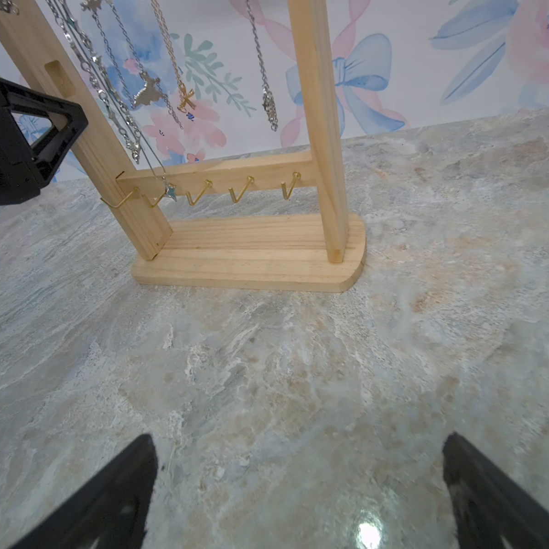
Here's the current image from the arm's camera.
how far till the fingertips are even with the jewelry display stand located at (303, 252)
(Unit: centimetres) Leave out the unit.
21.1
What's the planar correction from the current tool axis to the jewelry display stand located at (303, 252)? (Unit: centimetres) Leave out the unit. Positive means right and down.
[-0.3, 2.7]
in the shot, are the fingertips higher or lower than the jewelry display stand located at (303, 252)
lower
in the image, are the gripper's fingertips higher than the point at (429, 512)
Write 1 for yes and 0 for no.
1
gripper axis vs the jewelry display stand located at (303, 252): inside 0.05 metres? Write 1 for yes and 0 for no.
1
